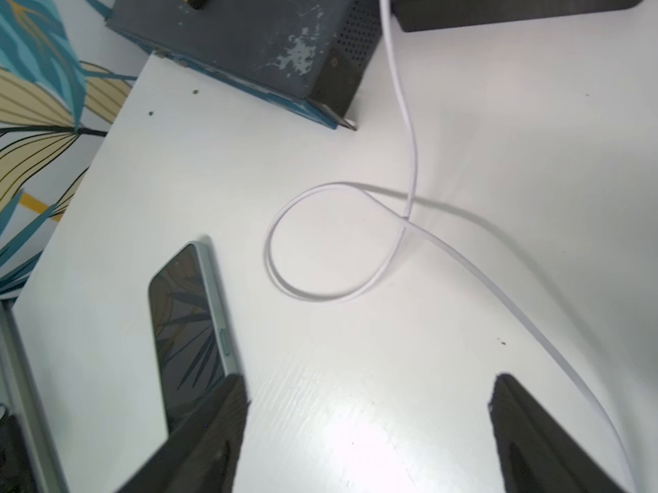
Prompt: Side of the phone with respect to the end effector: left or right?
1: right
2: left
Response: 2

